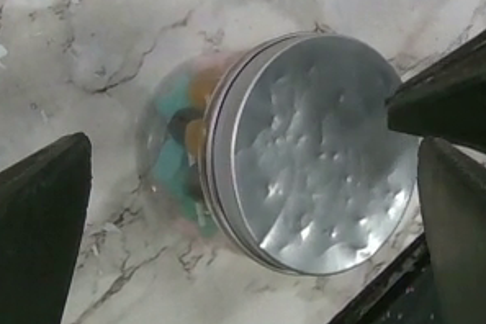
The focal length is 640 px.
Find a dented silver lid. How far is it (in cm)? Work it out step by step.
Pixel: (306, 174)
Edge pixels: (310, 35), (310, 274)
Size in the image = 274 - 35 = 239 px
Physical size ≈ 7.9 cm
Depth = focal length × physical size / size in the image = 640 × 7.9 / 239 = 21.2 cm
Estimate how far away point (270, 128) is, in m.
0.205
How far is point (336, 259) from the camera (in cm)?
21.8
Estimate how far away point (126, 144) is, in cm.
24.7
